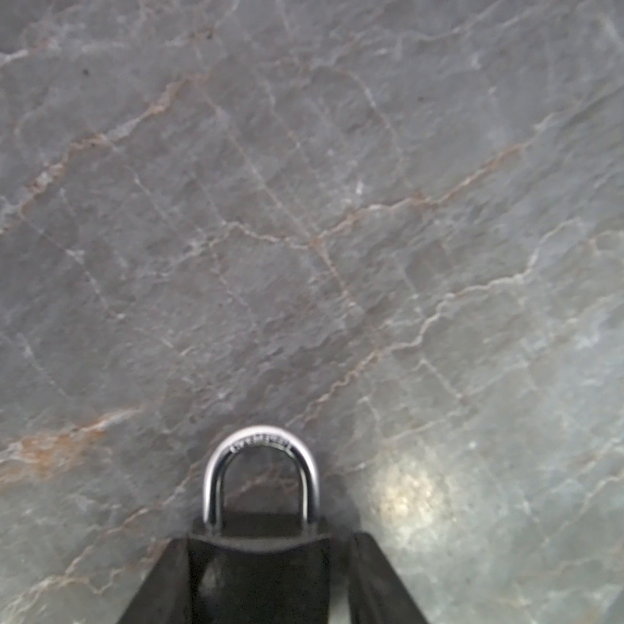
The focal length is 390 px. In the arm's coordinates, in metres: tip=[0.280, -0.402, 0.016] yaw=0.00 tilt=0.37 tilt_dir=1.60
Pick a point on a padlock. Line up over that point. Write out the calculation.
Padlock: pixel (260, 598)
Going straight down, the gripper lands at: (260, 564)
Offset right in the image ≈ 0.000 m
Offset up in the image ≈ 0.000 m
Image right, in the arm's axes = (cos(yaw), sin(yaw)) = (cos(0.00), sin(0.00)) = (1.000, 0.000)
Image up, in the arm's axes = (-sin(yaw), cos(yaw)) = (0.000, 1.000)
Move = offset right × image right + offset up × image up = 0.000 × (1.000, 0.000) + 0.000 × (0.000, 1.000) = (0.000, 0.000) m
Target = tip + move = (0.280, -0.402) + (0.000, 0.000) = (0.280, -0.402) m
Length of the move = √(0.000² + 0.000²) = 0.000 m
Already lined up (within 0.02 m)? 0.000 < 0.02, so yes
